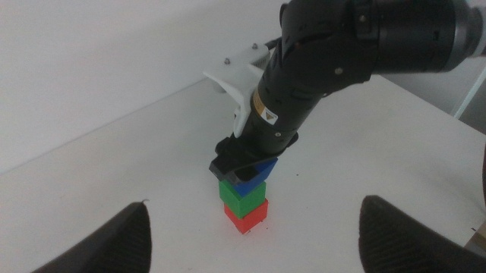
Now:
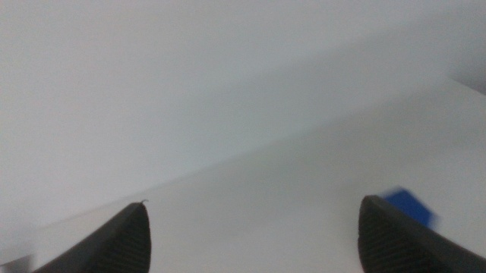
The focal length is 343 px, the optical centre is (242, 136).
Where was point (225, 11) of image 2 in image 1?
out of view
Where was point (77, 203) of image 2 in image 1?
out of view
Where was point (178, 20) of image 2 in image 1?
out of view
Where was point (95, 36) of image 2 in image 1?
out of view
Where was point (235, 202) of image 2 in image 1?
[104, 180]
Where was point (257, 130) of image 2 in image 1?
[120, 103]
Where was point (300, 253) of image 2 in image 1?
[172, 218]
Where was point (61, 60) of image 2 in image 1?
out of view
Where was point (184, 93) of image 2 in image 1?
[24, 73]
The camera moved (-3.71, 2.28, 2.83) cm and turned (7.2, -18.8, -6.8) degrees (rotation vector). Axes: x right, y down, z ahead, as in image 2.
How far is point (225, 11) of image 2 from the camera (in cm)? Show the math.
In image 1: out of view, so can't triangulate
Depth ≈ 57.4 cm
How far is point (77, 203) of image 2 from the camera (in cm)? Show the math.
In image 1: out of view, so can't triangulate
Depth ≈ 65.9 cm
